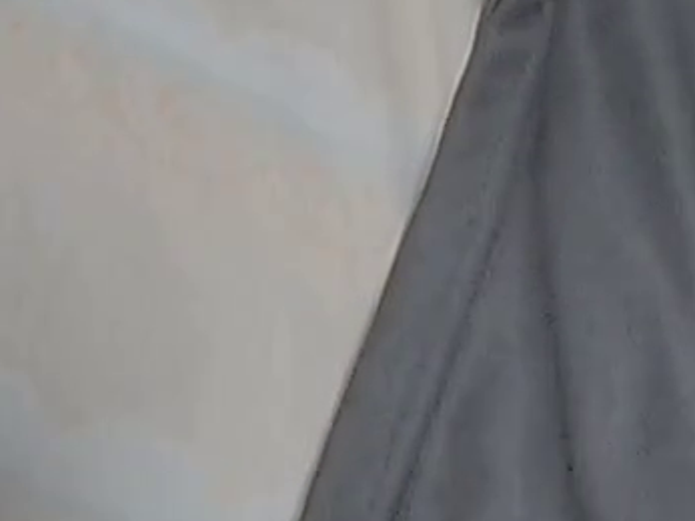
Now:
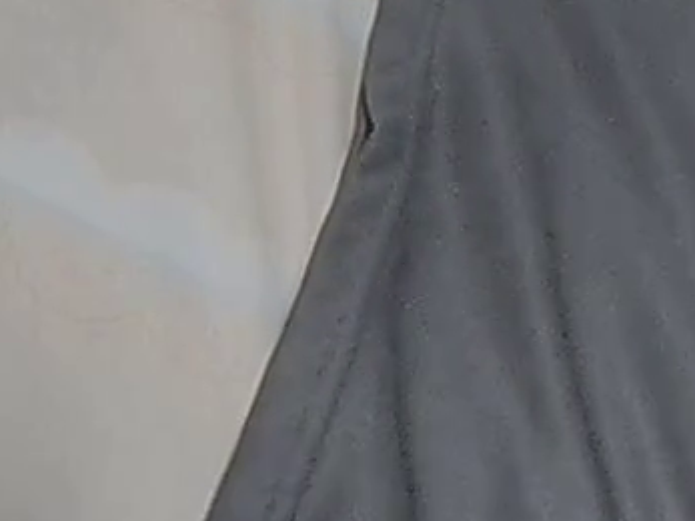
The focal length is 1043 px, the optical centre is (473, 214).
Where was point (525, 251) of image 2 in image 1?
[669, 124]
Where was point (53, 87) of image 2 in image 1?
out of view
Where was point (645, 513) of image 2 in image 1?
out of view
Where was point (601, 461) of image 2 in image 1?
out of view
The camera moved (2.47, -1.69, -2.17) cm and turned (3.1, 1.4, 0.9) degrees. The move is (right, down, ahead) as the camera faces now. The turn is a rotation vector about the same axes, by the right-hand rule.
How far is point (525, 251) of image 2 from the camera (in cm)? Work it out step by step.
In image 1: (669, 124)
Lens distortion: small
Corrected for the turn = (669, 124) rotated by (-3.1, -1.4, -0.9) degrees = (641, 178)
Parallax in x = 641 - 525 = 116 px
Pixels from centre = 641 - 473 = 168 px
Depth = (focal length * move right - pixels from centre * move ahead) / parallax = (1043 * 2.47 - 168 * (-2.17)) / 116 = (2576.21 - (-364.56)) / 116 = 2940.77 / 116 = 25.4 cm
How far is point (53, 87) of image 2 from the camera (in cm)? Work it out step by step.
In image 1: out of view, so can't triangulate
Depth ~ 21.3 cm
